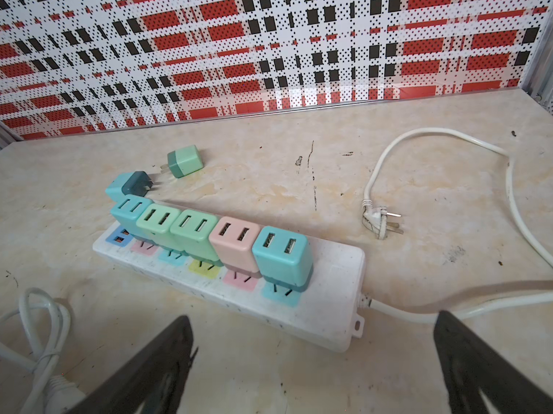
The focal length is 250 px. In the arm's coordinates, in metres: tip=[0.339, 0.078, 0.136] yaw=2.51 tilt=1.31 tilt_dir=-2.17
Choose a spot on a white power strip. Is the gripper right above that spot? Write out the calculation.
White power strip: pixel (328, 276)
Spot straight below the gripper: (333, 401)
Error right in the picture ≈ 0.005 m, ignoring height (the point only appears left of the landing spot because of the viewpoint)
Error up in the picture ≈ 0.074 m
Picture right, in the arm's axes = (cos(yaw), sin(yaw)) = (cos(2.51), sin(2.51)) = (-0.807, 0.590)
Picture up, in the arm's axes = (-sin(yaw), cos(yaw)) = (-0.590, -0.807)
Move = error right × picture right + error up × picture up = 0.005 × (-0.807, 0.590) + 0.074 × (-0.590, -0.807) = (-0.048, -0.057) m
New position = tip + move = (0.339, 0.078) + (-0.048, -0.057) = (0.291, 0.021) m
Distance to move = √((-0.048)² + (-0.057)²) = 0.075 m
Lined up (within 0.02 m)? 0.075 ≥ 0.02, so no
